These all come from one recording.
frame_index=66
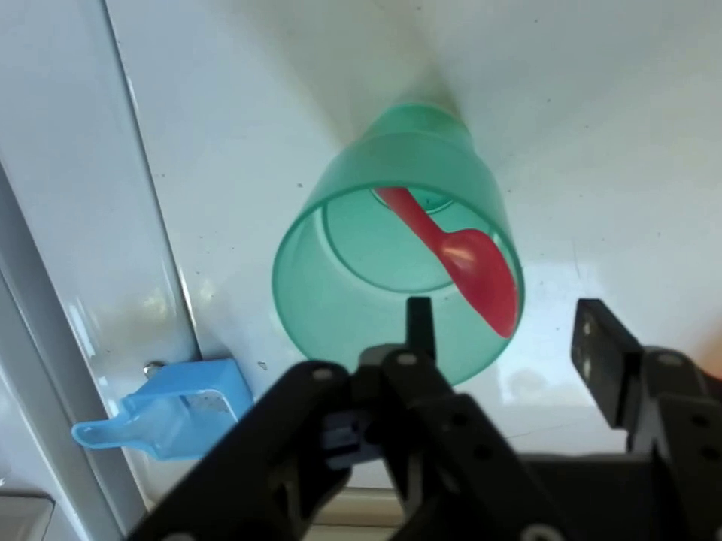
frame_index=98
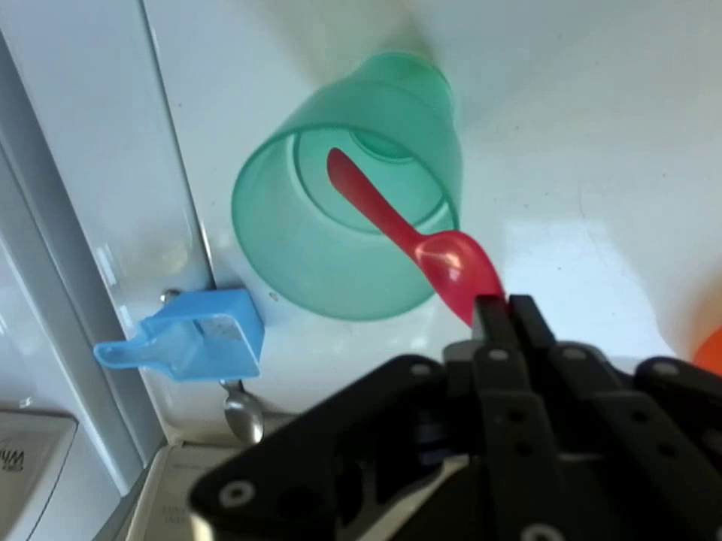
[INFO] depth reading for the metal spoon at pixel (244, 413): 0.50 meters
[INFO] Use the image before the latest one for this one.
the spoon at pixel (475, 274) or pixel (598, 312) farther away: the spoon at pixel (475, 274)
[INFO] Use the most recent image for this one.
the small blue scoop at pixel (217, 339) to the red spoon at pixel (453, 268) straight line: 0.32 meters
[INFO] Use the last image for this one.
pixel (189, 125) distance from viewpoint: 0.35 meters
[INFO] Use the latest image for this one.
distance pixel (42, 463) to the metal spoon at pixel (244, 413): 0.20 meters
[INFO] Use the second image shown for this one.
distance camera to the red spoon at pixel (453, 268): 0.18 meters
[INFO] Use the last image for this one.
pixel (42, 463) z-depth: 0.54 meters
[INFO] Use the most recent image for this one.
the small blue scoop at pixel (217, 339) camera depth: 0.46 meters
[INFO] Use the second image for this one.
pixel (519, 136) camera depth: 0.32 meters
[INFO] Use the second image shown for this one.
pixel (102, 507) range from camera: 0.63 meters
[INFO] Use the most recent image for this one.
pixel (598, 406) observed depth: 0.10 meters
